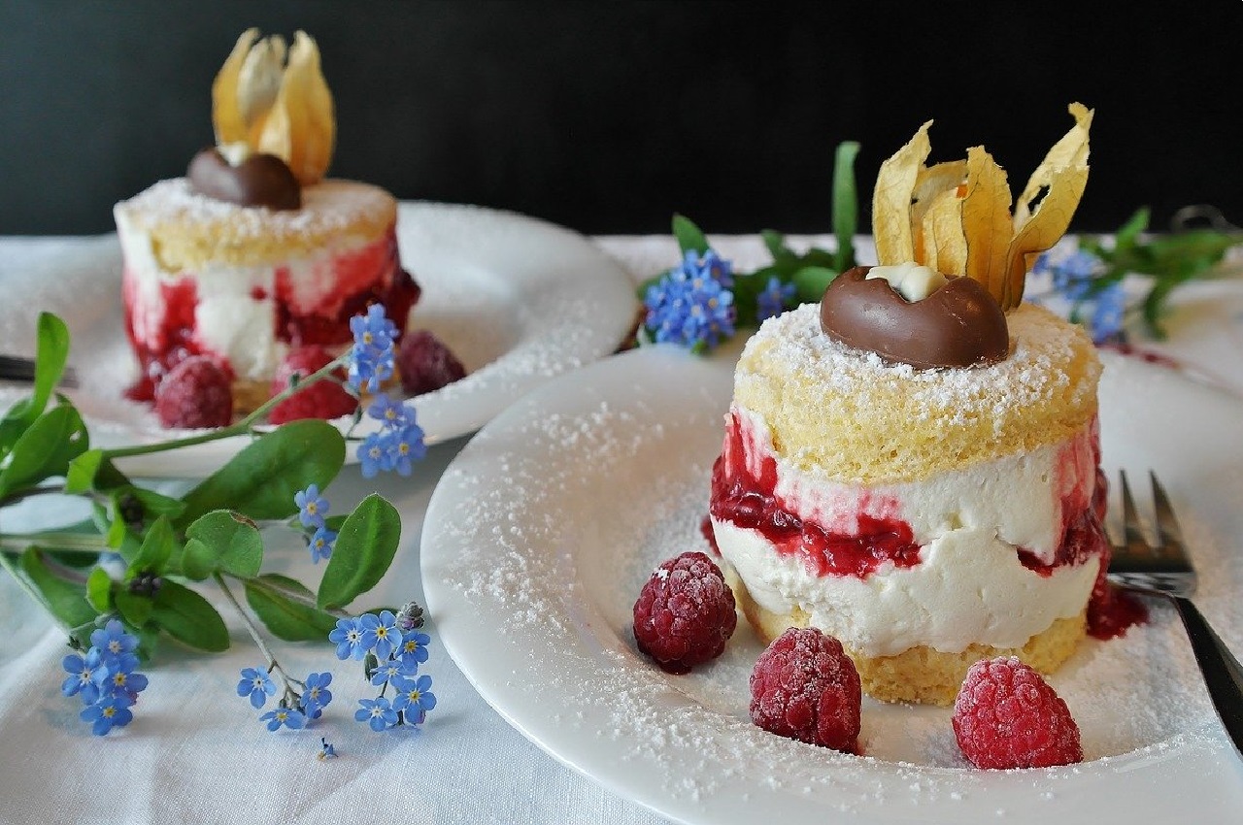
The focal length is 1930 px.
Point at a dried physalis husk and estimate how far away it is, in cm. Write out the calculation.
Location: (977, 210)
Endpoints: (873, 227), (1082, 193)
Apparent span = √((1082 - 873)² + (227 - 193)²) = 212 px
Actual span ≈ 4.0 cm
Distance = focal length × actual span / apparent span = 1930 × 4.0 / 212 = 36.4 cm
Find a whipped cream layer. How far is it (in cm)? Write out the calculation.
Location: (913, 544)
Endpoints: (715, 532), (1103, 554)
Apparent span = √((1103 - 715)² + (554 - 532)²) = 389 px
Actual span ≈ 6.9 cm
Distance = focal length × actual span / apparent span = 1930 × 6.9 / 389 = 34.2 cm
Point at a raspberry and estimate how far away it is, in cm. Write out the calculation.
Location: (1013, 718)
Endpoints: (959, 688), (1082, 759)
Apparent span = √((1082 - 959)² + (759 - 688)²) = 142 px
Actual span ≈ 2.3 cm
Distance = focal length × actual span / apparent span = 1930 × 2.3 / 142 = 31.3 cm
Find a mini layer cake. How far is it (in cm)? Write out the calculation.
Location: (923, 442)
Endpoints: (879, 695), (979, 148)
Apparent span = √((979 - 879)² + (695 - 148)²) = 556 px
Actual span ≈ 10.0 cm
Distance = focal length × actual span / apparent span = 1930 × 10.0 / 556 = 34.7 cm
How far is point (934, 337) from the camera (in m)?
0.34
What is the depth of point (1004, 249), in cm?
36.1
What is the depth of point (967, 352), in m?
0.34
